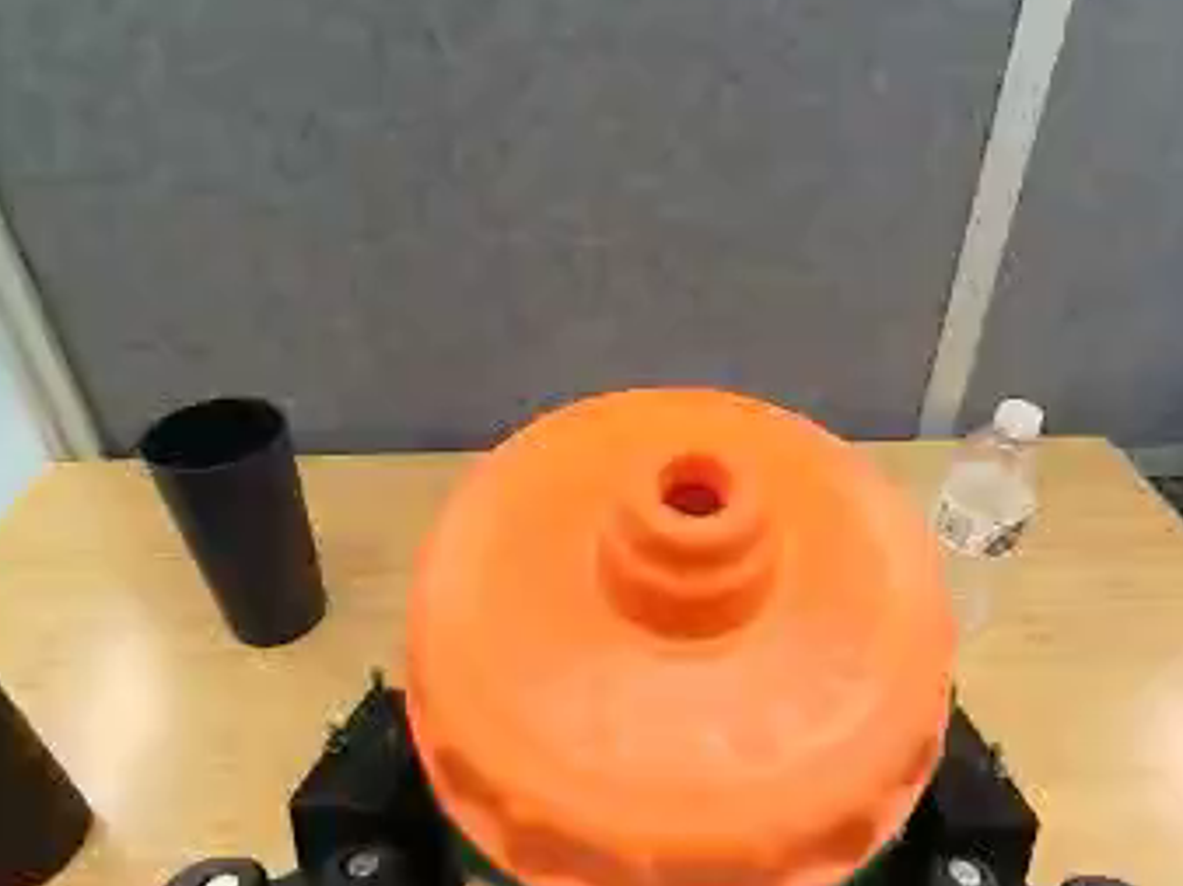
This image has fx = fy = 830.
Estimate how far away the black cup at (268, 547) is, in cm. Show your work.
Actual span ≈ 17.5 cm
Edges: (197, 405), (308, 627)
Span in pixels = √((308 − 197)² + (627 − 405)²) = 248 px
Depth = focal length × actual span / span in pixels = 830 × 17.5 / 248 = 58.6 cm
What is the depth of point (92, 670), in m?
0.59
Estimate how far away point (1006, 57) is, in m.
0.67
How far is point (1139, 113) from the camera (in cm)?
70.8
